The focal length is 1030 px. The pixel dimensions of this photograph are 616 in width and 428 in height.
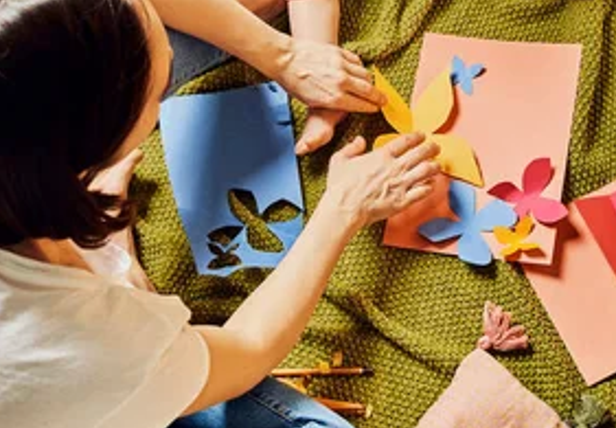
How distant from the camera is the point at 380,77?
4.16ft

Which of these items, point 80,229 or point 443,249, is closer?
point 80,229

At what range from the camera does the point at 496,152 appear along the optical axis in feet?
3.98

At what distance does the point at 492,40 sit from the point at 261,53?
0.29m

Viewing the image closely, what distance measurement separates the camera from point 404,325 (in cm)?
117

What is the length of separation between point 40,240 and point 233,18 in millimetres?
470

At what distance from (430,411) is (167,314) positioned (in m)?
0.40

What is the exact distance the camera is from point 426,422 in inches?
43.9

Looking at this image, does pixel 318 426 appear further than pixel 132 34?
Yes

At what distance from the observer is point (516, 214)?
1172 millimetres

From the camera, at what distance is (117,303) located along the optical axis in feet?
2.64

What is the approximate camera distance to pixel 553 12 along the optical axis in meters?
1.28

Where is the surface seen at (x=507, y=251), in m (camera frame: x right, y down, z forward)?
(0.23, 0.04, 1.16)

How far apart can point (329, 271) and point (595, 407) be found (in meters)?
0.33

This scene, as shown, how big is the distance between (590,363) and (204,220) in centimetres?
48

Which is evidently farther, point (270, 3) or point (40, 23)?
point (270, 3)

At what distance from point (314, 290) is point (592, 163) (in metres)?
0.39

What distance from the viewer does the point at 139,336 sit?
0.81 meters

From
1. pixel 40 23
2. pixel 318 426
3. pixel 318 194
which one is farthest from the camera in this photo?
pixel 318 194

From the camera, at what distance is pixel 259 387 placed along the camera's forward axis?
106 cm

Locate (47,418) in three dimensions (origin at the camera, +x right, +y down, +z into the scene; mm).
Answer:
(-189, 149, 778)

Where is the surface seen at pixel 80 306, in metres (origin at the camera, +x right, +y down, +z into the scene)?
(-0.17, 0.07, 0.78)

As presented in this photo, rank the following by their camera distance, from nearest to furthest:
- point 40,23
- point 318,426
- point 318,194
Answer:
point 40,23 → point 318,426 → point 318,194
